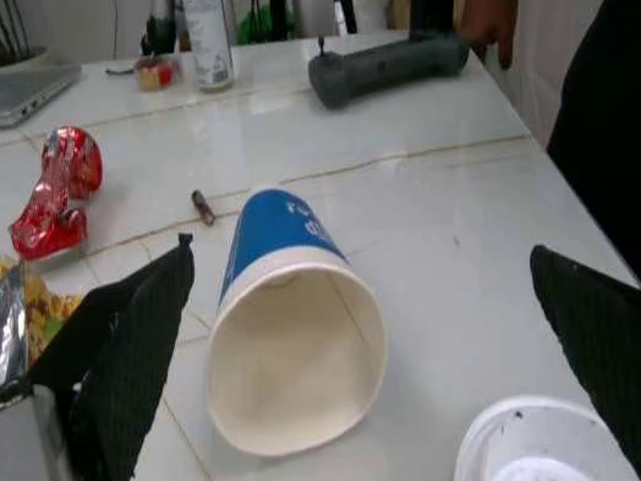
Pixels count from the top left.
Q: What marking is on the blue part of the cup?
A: White lettering
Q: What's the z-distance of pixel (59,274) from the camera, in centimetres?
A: around 32.8 cm
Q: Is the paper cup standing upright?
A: No, it's on its side.
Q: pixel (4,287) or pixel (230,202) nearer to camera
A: pixel (4,287)
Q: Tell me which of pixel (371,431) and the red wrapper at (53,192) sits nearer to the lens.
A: pixel (371,431)
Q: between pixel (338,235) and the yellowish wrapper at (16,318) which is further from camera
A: pixel (338,235)
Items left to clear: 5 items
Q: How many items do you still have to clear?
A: I still have 5 items to clear.
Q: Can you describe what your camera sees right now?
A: A blue and white paper cup lies on its side on a white tiled surface between my dark gripper fingers, with a crumpled red item, a shiny yellowish wrapper, a white container and a few other objects around it.
